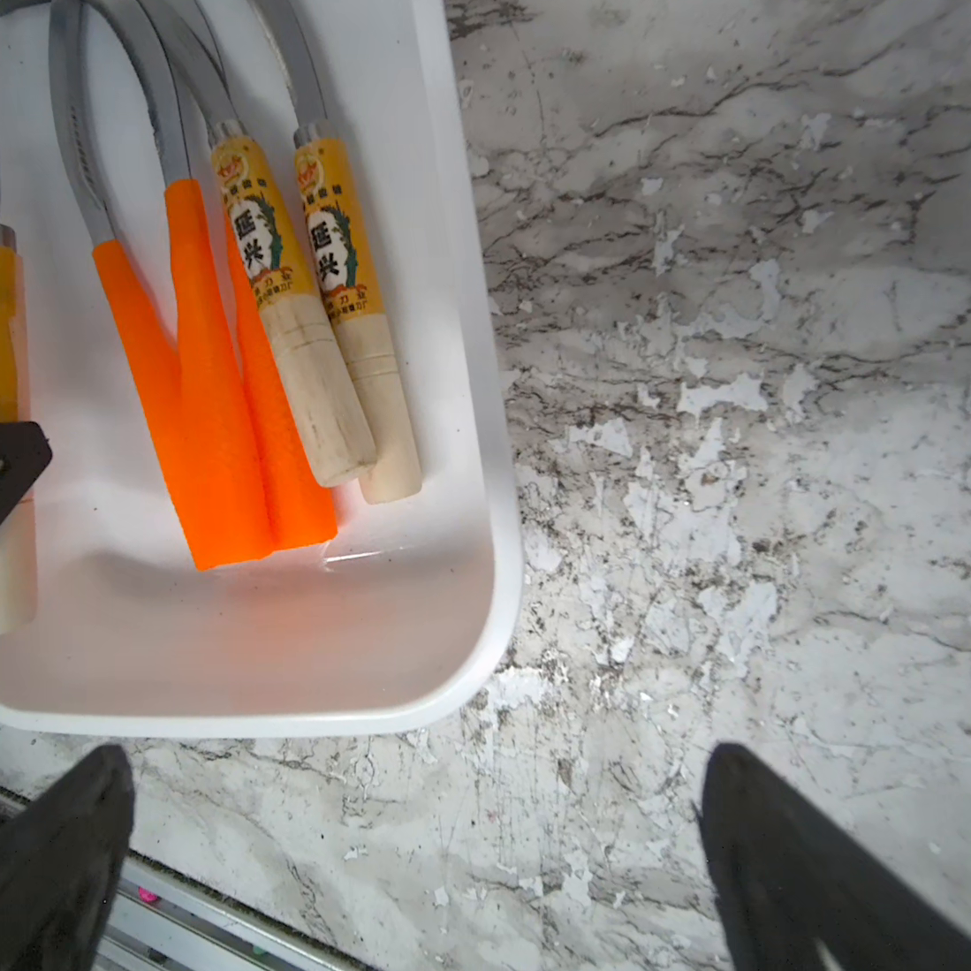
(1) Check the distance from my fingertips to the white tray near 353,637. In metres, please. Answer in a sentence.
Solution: From the end effector fingertips to the white tray near 353,637 it is 0.126 metres.
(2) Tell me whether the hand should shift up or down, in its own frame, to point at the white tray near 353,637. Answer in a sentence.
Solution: To aim directly at the white tray near 353,637, the end effector must shift, in its own frame, down.
